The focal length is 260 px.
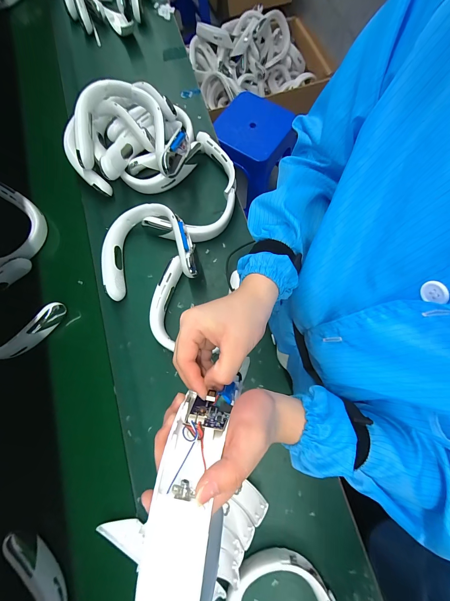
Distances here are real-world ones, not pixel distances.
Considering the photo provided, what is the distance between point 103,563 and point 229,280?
0.640 m

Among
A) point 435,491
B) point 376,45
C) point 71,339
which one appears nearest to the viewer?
point 376,45

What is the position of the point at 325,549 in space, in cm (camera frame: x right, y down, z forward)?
(18.3, 45.3, 48.3)

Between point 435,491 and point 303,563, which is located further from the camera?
point 303,563

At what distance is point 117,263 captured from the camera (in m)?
0.601

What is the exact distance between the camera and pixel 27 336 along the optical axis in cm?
57.0

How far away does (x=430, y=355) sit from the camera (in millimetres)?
189

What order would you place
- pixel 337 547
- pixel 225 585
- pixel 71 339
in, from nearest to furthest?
pixel 225 585
pixel 337 547
pixel 71 339

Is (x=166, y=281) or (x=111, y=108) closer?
(x=166, y=281)

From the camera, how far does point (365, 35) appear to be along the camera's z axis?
223mm

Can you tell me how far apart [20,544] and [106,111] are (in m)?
0.934

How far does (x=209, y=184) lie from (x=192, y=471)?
678 mm

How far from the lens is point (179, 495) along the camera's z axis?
183 mm

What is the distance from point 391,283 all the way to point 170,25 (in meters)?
1.087

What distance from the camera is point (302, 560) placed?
47.4cm

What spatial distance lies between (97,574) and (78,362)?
0.426 metres

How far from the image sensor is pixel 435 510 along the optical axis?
9.66 inches

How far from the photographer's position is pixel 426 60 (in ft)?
0.524

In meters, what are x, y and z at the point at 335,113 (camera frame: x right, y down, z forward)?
(0.109, -0.184, 0.260)

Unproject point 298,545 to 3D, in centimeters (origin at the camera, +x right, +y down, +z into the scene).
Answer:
(13.5, 44.9, 48.5)

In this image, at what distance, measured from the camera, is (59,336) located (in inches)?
24.84

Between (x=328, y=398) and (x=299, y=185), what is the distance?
0.737 ft

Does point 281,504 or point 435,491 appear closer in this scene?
point 435,491
